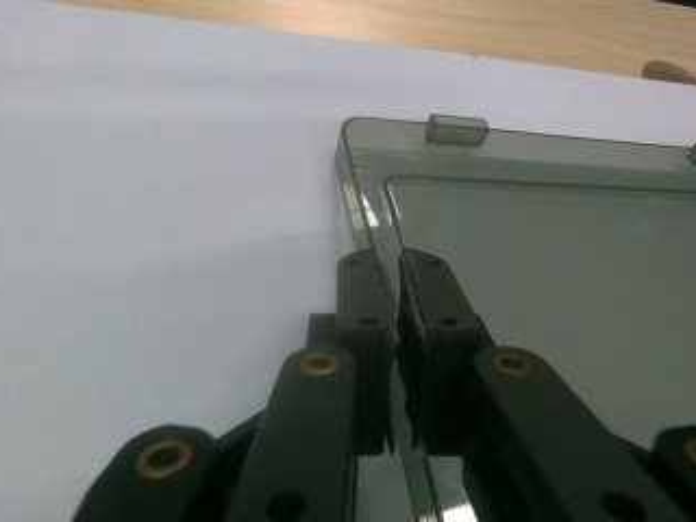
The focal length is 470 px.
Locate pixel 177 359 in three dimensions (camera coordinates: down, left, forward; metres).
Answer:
(0.022, 0.038, 0.105)

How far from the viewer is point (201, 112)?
0.454 ft

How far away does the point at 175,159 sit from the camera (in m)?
0.128

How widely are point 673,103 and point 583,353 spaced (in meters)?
0.157

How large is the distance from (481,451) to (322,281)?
0.064 m

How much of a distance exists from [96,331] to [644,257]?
16.8 cm

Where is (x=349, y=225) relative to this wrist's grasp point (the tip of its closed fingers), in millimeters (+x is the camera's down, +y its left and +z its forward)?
(-17, 8, 8)

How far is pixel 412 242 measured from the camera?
0.129 metres

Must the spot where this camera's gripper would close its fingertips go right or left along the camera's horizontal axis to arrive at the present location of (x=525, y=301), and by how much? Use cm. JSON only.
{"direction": "right", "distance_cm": 4.0}

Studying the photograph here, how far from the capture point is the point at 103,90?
0.132m

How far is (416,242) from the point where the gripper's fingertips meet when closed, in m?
0.023

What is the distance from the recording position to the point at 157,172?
12.5cm

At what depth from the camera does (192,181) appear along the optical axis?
127mm

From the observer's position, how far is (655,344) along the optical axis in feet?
0.446

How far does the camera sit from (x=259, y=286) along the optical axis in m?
0.119

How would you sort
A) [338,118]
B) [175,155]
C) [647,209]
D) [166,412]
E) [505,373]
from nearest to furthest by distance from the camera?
[505,373] < [166,412] < [175,155] < [338,118] < [647,209]

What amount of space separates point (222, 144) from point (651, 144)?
6.52 inches

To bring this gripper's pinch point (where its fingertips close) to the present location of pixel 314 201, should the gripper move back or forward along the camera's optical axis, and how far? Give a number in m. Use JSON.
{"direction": "forward", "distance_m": 0.019}

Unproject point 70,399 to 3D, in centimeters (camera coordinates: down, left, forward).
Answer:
(2.8, 5.7, 9.6)

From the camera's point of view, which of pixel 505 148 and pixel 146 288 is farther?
pixel 505 148

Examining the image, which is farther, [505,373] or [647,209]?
[647,209]

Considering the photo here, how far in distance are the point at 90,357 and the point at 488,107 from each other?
152 mm

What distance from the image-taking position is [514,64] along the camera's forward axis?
0.635ft

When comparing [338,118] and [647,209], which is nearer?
[338,118]

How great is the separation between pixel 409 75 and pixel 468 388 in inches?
5.23

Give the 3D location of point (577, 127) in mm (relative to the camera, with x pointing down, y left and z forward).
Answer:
(-53, -90, 186)

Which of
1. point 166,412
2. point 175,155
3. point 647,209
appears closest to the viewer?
point 166,412
